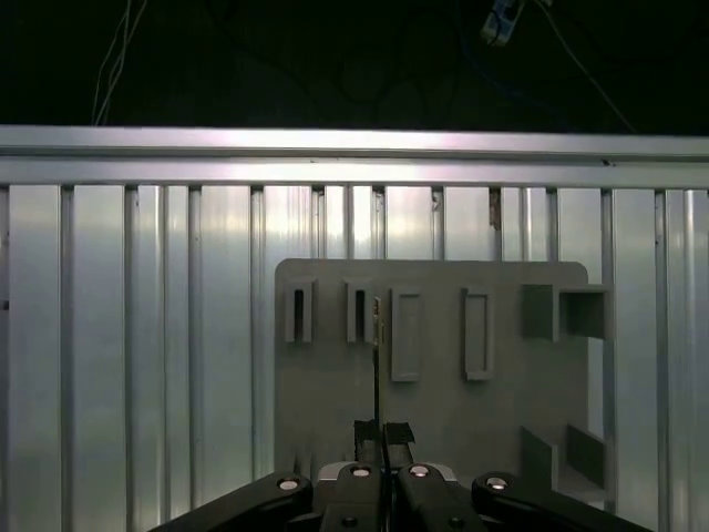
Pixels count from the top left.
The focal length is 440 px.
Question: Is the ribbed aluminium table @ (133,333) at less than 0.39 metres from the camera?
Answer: Yes.

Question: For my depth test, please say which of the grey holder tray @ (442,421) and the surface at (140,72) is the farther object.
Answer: Looking at the grey holder tray @ (442,421) and the surface at (140,72), the one further back is the surface at (140,72).

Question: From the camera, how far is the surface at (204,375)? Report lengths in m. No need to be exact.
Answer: The camera sees the surface at (204,375) at a depth of 0.28 metres.

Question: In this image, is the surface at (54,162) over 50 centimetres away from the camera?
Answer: No.

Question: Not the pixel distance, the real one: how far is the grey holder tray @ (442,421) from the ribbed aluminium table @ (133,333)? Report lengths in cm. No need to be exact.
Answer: A straight line from the grey holder tray @ (442,421) to the ribbed aluminium table @ (133,333) would be 21 centimetres long.

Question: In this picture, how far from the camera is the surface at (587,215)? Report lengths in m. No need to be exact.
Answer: The camera is separated from the surface at (587,215) by 0.30 metres.

